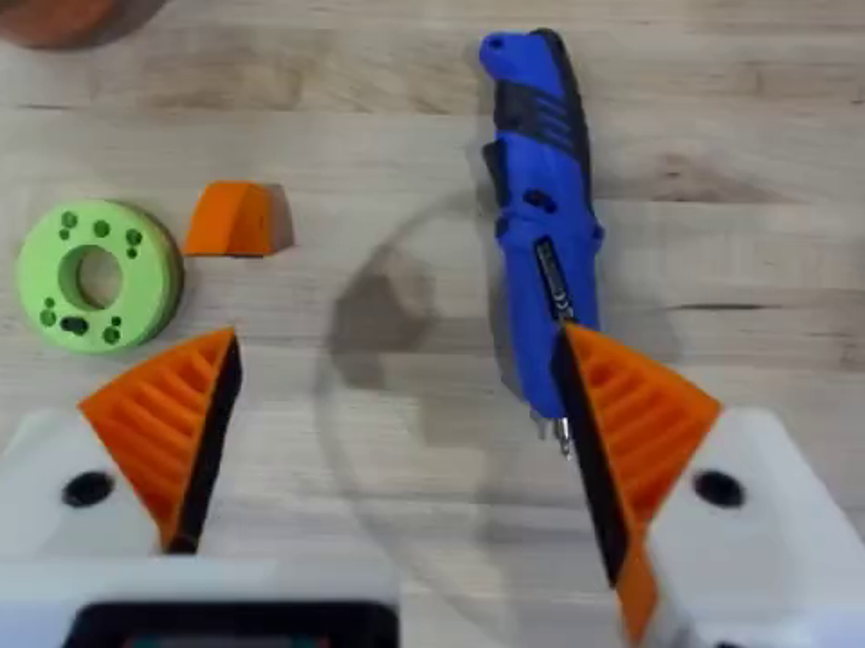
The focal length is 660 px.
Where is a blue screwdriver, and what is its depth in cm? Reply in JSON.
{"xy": [541, 234], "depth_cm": 33.4}
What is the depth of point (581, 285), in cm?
33.8
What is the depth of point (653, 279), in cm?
37.3
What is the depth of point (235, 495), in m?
0.399
